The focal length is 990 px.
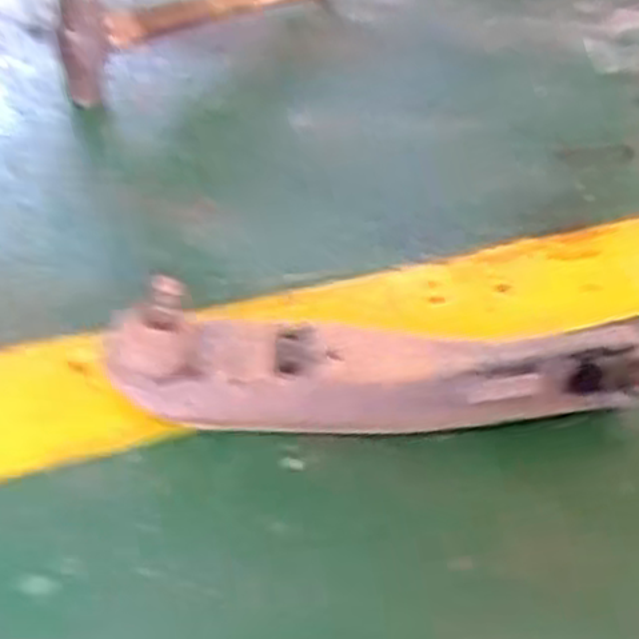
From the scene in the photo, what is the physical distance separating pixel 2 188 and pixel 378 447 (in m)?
0.41

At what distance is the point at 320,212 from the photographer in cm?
82.7

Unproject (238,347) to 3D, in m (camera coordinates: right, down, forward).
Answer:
(-0.052, 0.019, 0.638)

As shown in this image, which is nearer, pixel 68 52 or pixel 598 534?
pixel 598 534

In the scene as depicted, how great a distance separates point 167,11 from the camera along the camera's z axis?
0.99 m

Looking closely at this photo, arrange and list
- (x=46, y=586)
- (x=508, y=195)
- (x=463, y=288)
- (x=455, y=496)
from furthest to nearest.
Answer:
(x=508, y=195), (x=463, y=288), (x=455, y=496), (x=46, y=586)

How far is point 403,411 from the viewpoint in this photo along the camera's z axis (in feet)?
2.08

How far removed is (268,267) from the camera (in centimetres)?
77.9

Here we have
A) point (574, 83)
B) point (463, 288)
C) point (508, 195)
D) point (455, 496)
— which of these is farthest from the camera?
point (574, 83)

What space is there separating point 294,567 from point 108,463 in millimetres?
134

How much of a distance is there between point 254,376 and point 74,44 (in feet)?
1.46

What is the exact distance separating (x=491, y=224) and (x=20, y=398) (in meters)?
0.42

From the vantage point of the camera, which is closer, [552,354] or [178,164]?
[552,354]

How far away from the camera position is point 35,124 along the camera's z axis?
910 mm

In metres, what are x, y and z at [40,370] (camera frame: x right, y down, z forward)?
(-0.184, 0.034, 0.664)

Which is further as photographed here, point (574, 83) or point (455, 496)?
point (574, 83)

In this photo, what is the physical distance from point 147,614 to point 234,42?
70.1cm

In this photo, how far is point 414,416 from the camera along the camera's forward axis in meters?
0.64

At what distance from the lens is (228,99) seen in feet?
3.19

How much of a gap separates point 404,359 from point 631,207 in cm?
35.2

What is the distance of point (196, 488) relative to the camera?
599mm

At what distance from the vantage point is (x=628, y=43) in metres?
1.17

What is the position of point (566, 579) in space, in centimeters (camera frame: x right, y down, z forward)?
(14.3, 15.0, 55.2)
